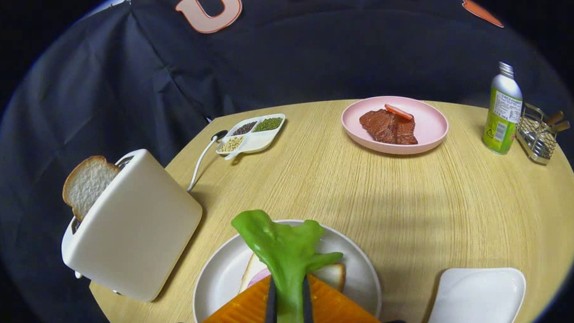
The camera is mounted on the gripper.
By how much does the camera's distance to the surface at column 364, row 190 exceed its distance to the surface at column 352, row 288? (Unit: metres) Answer: 0.118 m.
By how much does the camera's distance to the surface at column 339, row 79 exceed its distance to the surface at column 235, row 281? (Unit: metres) Answer: 0.407 m.
By how much does the camera's distance to the surface at column 142, row 91 exceed its distance to the surface at column 191, row 211? (Unit: metres) Answer: 0.471 m.
Depth reading at the surface at column 412, row 232? (Unit: metres) Answer: 0.189 m.
